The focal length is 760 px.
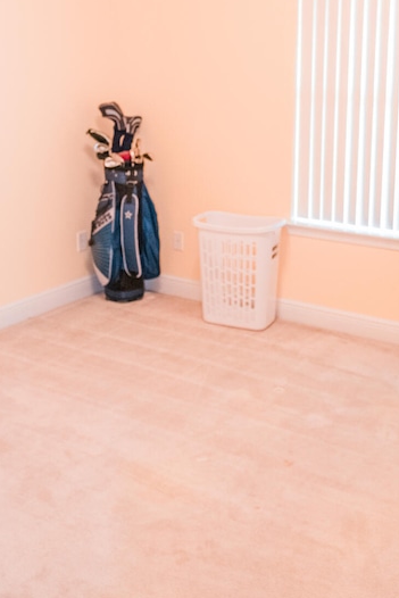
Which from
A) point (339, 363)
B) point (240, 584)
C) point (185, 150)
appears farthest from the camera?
point (185, 150)

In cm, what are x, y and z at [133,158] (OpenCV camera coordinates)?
(-37, -78, 422)

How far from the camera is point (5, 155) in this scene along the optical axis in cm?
397

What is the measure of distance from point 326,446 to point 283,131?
1759 mm

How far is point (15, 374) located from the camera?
3.54 m

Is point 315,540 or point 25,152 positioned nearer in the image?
point 315,540

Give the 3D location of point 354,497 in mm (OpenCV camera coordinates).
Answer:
(514, 655, 2592)

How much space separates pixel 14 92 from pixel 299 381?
6.83 ft

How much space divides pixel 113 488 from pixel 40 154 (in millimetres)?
2158

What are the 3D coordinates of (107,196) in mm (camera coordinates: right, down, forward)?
(-513, -575, 4234)

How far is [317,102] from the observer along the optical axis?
3797 millimetres

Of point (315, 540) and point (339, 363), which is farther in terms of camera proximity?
point (339, 363)

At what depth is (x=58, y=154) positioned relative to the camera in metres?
4.27

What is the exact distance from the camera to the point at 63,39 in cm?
416

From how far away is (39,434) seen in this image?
9.86 feet

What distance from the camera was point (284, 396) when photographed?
3.31 meters

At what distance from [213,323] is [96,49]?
1743 mm

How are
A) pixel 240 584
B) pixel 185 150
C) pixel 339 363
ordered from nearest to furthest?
1. pixel 240 584
2. pixel 339 363
3. pixel 185 150

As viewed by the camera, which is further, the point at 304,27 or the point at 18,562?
the point at 304,27

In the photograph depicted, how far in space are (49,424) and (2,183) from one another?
4.90 ft

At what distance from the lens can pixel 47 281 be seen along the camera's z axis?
4375 mm

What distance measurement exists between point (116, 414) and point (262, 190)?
1.58 metres

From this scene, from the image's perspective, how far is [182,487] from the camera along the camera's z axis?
8.72 ft
